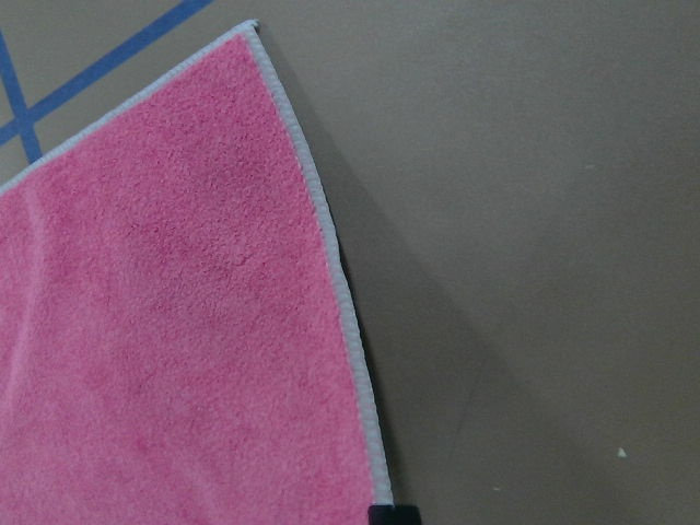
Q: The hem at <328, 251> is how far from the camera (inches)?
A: approx. 8.8 inches
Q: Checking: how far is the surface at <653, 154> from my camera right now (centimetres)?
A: approx. 19.5 centimetres
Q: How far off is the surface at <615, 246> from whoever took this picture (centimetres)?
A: approx. 19.7 centimetres
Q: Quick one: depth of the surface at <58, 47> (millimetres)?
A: approx. 281 millimetres
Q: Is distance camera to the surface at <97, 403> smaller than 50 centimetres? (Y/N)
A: Y
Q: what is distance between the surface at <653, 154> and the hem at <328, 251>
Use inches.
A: approx. 5.3 inches
